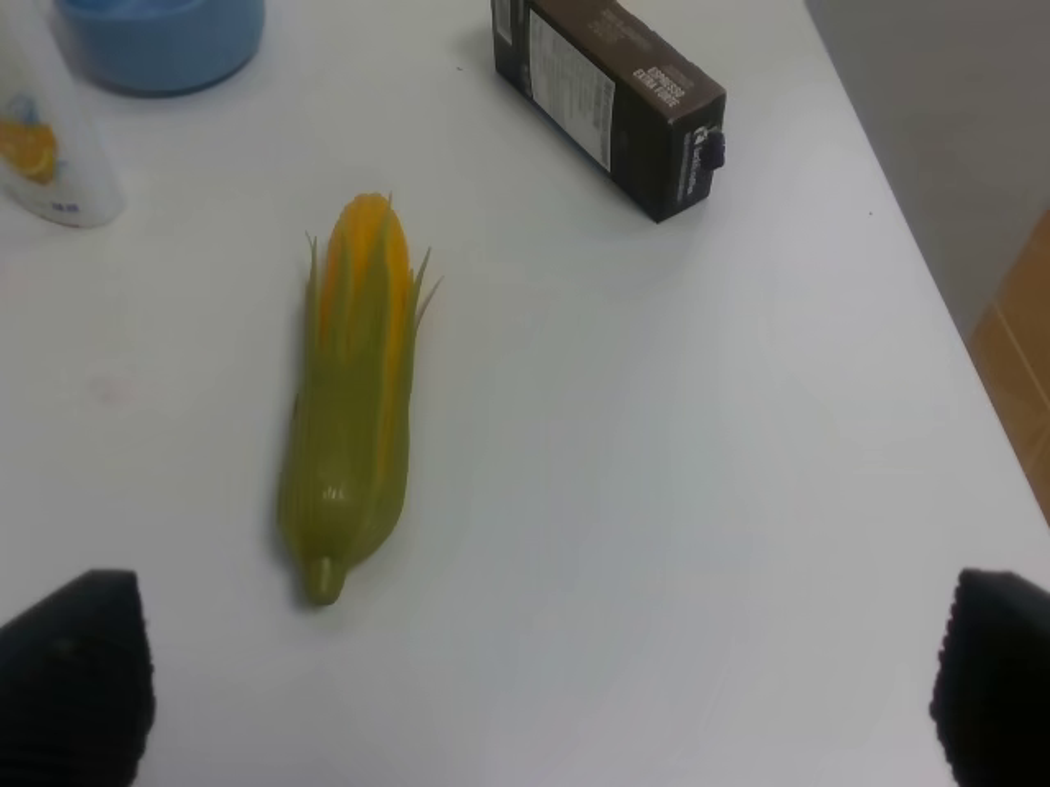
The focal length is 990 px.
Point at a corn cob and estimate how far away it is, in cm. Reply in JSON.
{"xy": [348, 397], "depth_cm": 38.1}
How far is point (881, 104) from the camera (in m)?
0.833
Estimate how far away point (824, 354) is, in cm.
45.0
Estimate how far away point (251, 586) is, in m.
0.382
